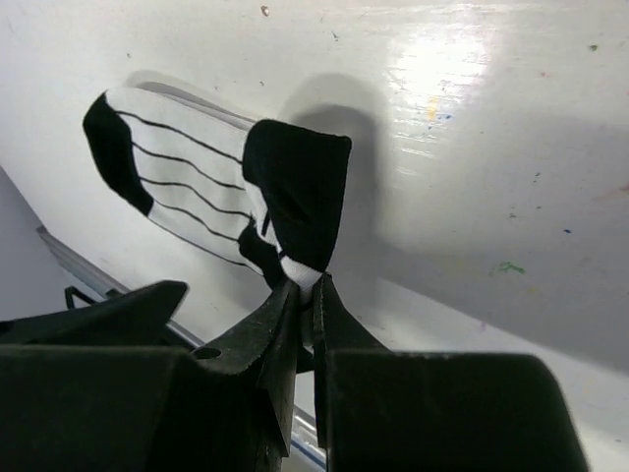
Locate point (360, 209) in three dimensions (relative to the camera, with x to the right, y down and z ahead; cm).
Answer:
(1.3, -0.8, 13.5)

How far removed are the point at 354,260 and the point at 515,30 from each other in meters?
0.096

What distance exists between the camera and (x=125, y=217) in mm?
298

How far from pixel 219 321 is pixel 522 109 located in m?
0.269

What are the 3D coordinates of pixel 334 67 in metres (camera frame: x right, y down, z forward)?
(0.003, -0.047, 0.108)

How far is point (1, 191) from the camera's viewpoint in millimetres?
520

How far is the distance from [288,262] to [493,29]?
0.290 feet

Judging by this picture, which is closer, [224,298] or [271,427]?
[271,427]

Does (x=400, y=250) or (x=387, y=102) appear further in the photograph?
(x=400, y=250)

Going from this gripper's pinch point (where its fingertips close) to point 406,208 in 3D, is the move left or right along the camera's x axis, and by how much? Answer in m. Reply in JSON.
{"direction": "right", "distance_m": 0.032}

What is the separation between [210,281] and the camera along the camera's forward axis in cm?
26.5

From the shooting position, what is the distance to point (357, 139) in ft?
0.388

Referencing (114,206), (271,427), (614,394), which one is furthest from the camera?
(114,206)

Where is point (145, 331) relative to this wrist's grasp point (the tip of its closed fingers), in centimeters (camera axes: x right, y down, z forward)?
(-8.1, 3.0, 3.9)

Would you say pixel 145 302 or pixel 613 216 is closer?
pixel 613 216

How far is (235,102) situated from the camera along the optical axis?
142 millimetres

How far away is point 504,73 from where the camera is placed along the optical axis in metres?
0.083

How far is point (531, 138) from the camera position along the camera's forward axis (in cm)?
8.8

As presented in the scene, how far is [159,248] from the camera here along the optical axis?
0.290 m

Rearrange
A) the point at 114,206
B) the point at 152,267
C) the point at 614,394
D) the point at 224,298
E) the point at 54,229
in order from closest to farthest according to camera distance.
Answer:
the point at 614,394 → the point at 224,298 → the point at 114,206 → the point at 152,267 → the point at 54,229

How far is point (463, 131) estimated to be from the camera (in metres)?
0.097

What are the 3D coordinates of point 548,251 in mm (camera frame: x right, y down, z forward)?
(60, 5, 101)

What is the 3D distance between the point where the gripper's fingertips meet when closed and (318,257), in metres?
0.022

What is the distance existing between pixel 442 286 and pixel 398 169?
0.045 meters

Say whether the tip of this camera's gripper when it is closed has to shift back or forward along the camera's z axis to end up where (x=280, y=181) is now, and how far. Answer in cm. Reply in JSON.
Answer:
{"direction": "back", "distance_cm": 2.5}

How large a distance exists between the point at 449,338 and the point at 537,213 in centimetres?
6.7

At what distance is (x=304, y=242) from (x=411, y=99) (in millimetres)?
56
